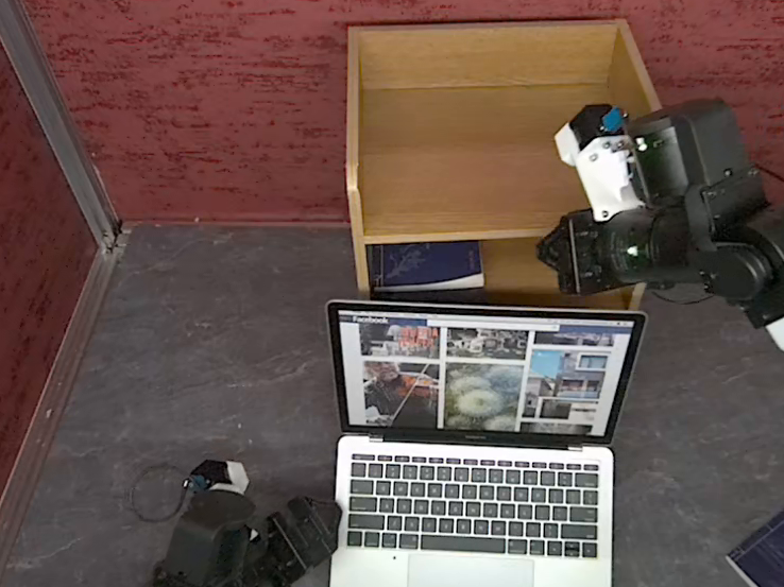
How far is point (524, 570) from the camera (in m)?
0.838
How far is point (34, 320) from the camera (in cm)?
106.9
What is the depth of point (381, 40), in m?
0.885
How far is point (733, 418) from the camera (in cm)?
102.1
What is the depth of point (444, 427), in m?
0.841
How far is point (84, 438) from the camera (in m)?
0.998
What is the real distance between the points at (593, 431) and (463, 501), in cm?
16.2
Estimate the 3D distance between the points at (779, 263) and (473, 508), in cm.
49.1
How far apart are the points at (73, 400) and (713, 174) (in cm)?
88.8
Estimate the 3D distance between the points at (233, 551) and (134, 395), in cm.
46.7
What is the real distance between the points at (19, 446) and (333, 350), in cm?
55.7
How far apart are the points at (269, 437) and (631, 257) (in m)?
0.598
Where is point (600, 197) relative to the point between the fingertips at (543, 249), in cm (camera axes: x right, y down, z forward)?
3.2, -3.5, -9.8
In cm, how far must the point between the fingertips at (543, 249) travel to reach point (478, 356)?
12.8
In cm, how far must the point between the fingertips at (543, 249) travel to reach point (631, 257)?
13.9
